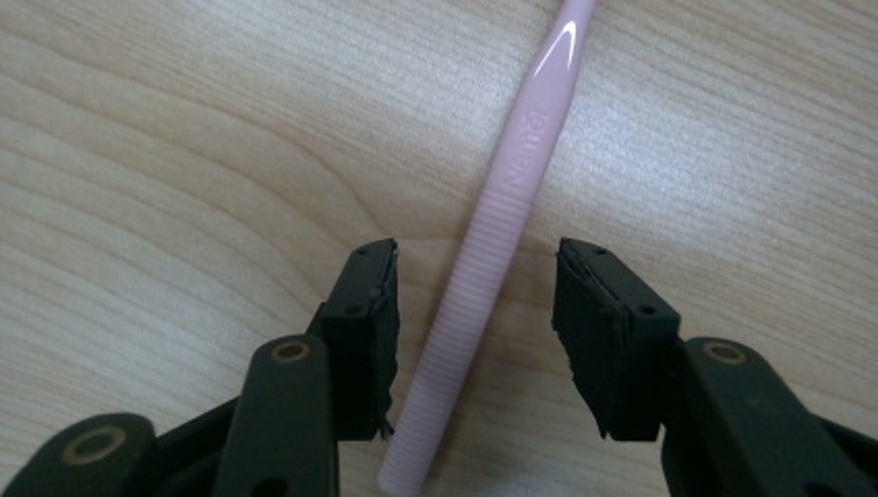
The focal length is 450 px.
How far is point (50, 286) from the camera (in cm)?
13.0
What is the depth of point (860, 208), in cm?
11.1
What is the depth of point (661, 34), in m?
0.111
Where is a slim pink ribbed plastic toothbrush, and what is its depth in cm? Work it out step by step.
Position in the image: (535, 121)
Edges: (466, 237), (513, 255)
Apparent size = sqrt((513 - 466)**2 + (255 - 237)**2) = 50 px
True size ~ 1.3 cm
Distance = focal length * true size / apparent size = 450 * 1.3 / 50 = 11.7 cm
